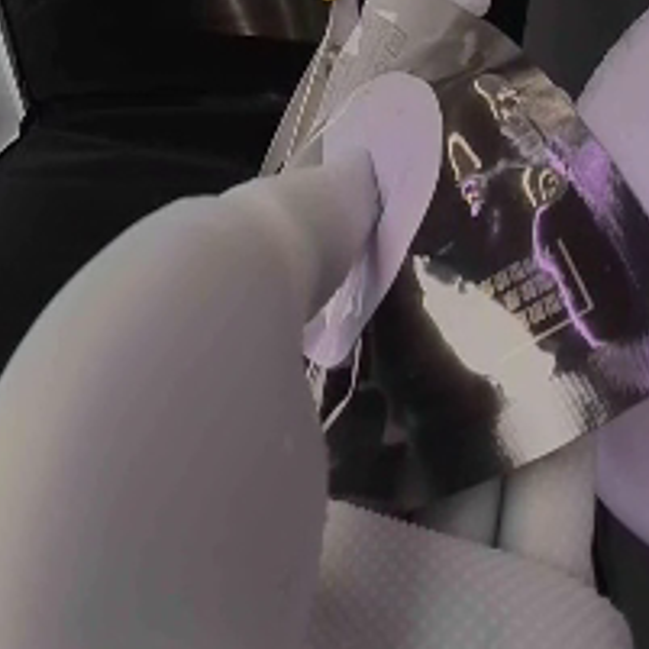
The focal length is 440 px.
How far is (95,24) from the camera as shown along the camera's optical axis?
1.133 metres

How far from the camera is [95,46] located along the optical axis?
118.4 centimetres

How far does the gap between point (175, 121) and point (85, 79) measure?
40.3 cm

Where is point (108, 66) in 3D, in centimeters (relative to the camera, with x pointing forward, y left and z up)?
(122.6, 70.6, 69.3)

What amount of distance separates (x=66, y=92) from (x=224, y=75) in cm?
64.9

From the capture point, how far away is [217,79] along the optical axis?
1.216 metres

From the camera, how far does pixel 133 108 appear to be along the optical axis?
1.293 meters

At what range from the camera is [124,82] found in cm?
125.9

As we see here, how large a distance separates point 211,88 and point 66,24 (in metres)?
0.555

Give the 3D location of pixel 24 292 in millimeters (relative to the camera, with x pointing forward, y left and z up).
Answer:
(905, 735, 56)

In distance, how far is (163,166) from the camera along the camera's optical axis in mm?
1155

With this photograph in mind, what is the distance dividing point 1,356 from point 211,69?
34.84 inches

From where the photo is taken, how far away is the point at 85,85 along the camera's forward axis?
4.212 feet

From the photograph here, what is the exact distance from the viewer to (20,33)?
1.177m
